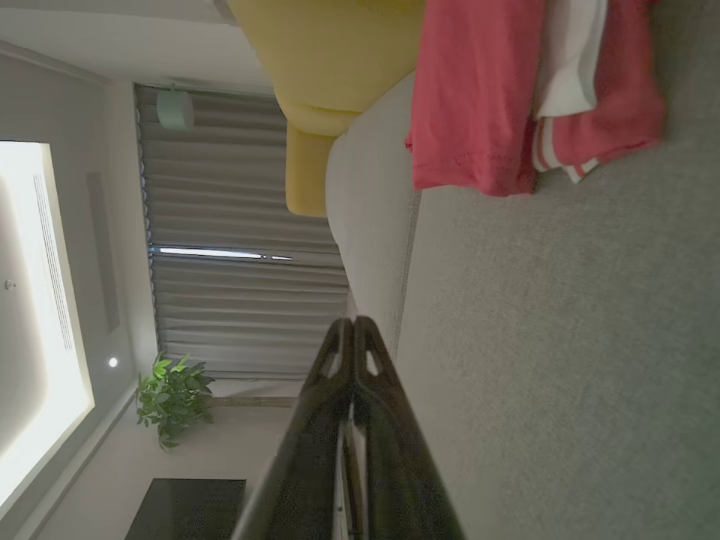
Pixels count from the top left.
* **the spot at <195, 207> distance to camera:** 3.60 m.
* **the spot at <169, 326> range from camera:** 3.90 m.
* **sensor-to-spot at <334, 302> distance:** 4.04 m.
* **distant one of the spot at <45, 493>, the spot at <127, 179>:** The spot at <127, 179>.
